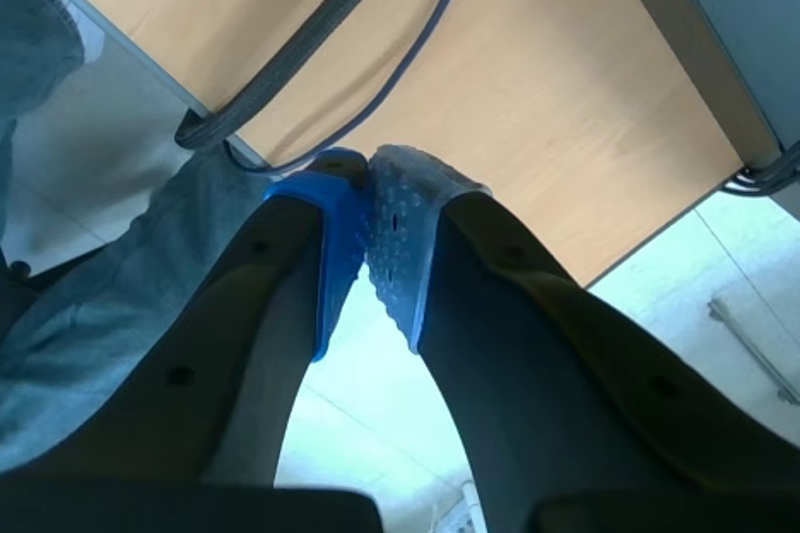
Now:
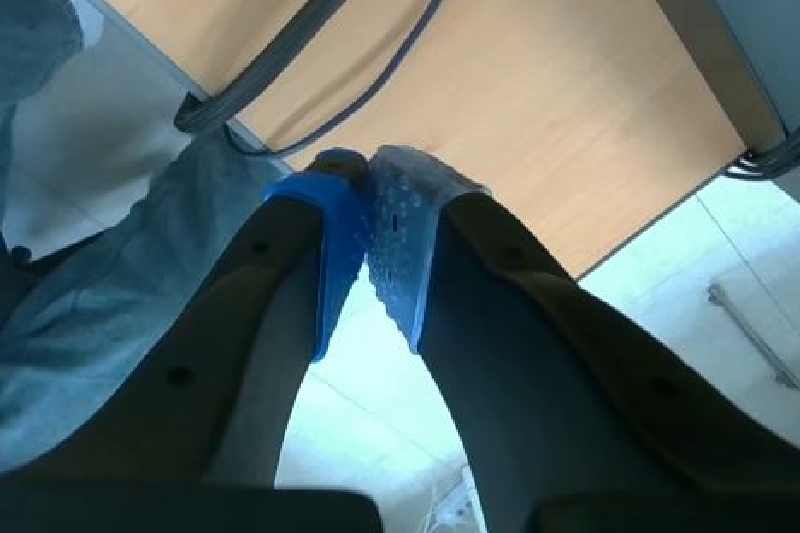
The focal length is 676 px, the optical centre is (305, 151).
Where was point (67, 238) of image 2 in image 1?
[67, 253]
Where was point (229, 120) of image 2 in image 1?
[230, 136]
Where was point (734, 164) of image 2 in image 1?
[731, 180]
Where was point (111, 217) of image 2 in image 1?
[112, 232]
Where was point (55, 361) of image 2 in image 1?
[53, 376]
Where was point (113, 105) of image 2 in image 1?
[113, 119]
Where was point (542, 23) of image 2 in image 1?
[539, 40]
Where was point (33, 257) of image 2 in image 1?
[32, 272]
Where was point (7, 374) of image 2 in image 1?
[5, 390]
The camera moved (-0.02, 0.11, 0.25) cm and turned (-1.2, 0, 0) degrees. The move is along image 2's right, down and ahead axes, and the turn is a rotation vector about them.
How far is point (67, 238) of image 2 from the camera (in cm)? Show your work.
Same point in image 1: (67, 253)
Lens distortion: small
With the camera's turn undone = (67, 253) rotated by (1.2, 0, 0) degrees = (68, 239)
Disparity in x = 68 − 67 = 1 px, too small to triangulate
Estimated depth ≈ 134.1 cm
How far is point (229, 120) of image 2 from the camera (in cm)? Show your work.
Same point in image 1: (230, 136)
Lens distortion: small
With the camera's turn undone = (230, 136) rotated by (1.2, 0, 0) degrees = (230, 122)
Disparity in y = 122 − 120 = 2 px, too small to triangulate
Estimated depth ≈ 40.1 cm
